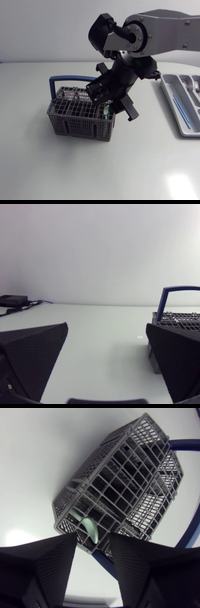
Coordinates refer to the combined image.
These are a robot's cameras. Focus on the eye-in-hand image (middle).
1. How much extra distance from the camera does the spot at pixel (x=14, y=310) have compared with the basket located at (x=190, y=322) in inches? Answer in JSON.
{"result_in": 13.9}
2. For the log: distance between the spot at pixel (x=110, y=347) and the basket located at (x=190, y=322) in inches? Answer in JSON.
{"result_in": 9.9}
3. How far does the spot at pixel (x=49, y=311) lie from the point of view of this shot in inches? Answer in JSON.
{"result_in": 26.3}
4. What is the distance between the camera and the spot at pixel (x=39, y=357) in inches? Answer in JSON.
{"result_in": 2.6}
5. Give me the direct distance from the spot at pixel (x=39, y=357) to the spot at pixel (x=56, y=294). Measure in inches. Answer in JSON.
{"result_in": 31.3}
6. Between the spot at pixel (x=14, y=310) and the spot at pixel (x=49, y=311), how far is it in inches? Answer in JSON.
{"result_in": 8.9}
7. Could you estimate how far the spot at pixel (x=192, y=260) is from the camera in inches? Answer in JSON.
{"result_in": 27.2}
